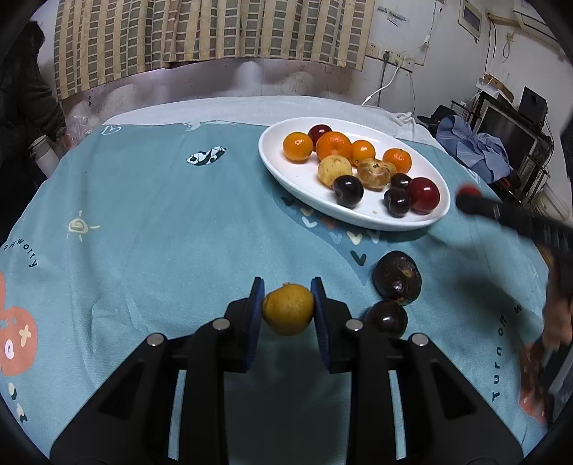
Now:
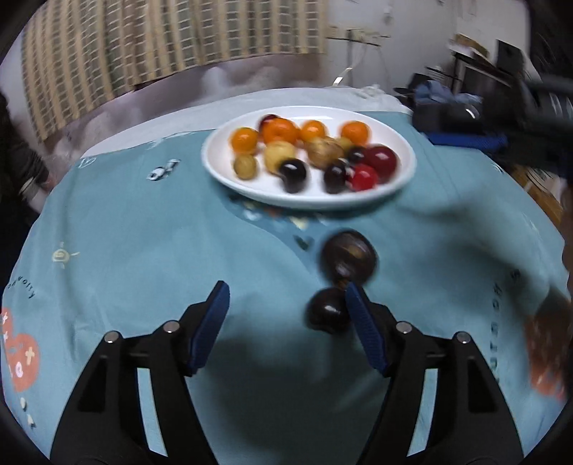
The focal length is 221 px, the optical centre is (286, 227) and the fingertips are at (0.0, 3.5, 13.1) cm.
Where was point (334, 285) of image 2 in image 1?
[388, 300]
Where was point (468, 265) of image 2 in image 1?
[483, 297]
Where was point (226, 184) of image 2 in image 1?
[287, 186]
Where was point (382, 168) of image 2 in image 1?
[425, 199]
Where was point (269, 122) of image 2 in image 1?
[323, 133]
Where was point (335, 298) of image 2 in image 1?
[393, 313]
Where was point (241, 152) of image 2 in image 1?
[296, 156]
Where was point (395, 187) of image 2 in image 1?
[434, 219]
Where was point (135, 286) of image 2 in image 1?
[176, 277]
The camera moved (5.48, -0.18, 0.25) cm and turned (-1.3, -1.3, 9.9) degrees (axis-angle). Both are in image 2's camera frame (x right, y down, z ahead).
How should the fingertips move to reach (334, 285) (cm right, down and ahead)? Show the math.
Match in image 1: (388, 300)
Lens distortion: too large to triangulate
Depth by eye ≈ 14.0 cm
Right of the camera ≈ 3.2 cm
Down from the camera ≈ 3.8 cm
Offset = (right, down, depth) - fingertips = (3.2, 3.8, 14.0) - (0.0, 3.5, 13.1) = (3.2, 0.3, 0.9) cm
Would closing now pinch that exact spot? maybe
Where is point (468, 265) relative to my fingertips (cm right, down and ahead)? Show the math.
Match in image 1: (483, 297)
Lens distortion: too large to triangulate
Depth by eye ≈ 14.8 cm
Right of the camera ≈ 16.7 cm
Down from the camera ≈ 3.6 cm
Offset = (right, down, depth) - fingertips = (16.7, 3.6, 14.8) - (0.0, 3.5, 13.1) = (16.7, 0.1, 1.7) cm
Would closing now pinch that exact spot? no
